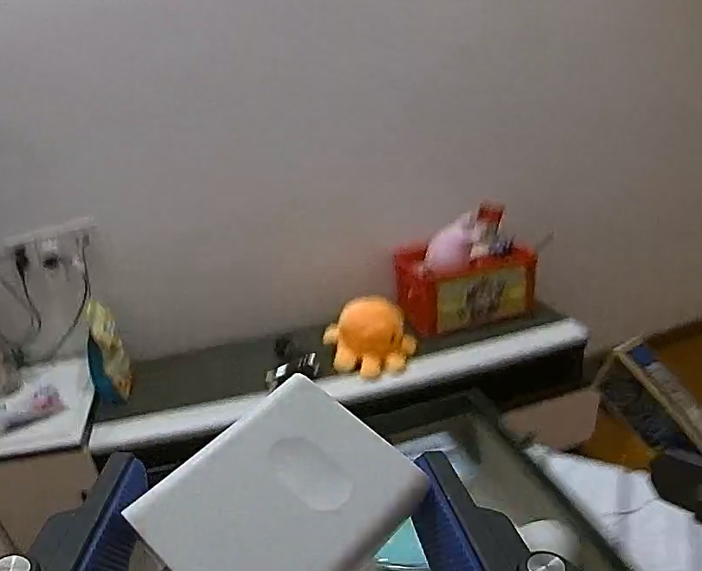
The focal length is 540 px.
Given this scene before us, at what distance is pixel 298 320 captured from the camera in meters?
1.384

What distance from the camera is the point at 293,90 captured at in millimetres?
1199

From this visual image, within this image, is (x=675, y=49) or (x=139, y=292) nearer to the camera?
(x=139, y=292)

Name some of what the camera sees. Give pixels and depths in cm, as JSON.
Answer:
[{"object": "white plug charger", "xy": [278, 508], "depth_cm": 8.8}]

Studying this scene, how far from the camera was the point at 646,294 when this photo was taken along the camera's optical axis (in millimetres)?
1730

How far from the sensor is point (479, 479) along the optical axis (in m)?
0.384

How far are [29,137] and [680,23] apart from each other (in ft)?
6.695

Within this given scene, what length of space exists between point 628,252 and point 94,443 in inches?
66.07

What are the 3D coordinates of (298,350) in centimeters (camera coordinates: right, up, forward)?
(-12.0, -14.9, 122.6)

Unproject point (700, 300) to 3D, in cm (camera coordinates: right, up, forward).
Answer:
(144.6, -3.3, 185.2)

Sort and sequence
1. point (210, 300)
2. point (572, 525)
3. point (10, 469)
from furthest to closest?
1. point (210, 300)
2. point (10, 469)
3. point (572, 525)

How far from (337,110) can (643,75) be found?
1.057 meters

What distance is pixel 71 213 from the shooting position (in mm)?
1135

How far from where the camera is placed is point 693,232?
5.667 feet

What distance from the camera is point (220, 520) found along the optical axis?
84 millimetres

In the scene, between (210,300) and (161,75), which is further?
(210,300)

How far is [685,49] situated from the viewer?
148.5 centimetres

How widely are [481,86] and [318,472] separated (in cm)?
140.1
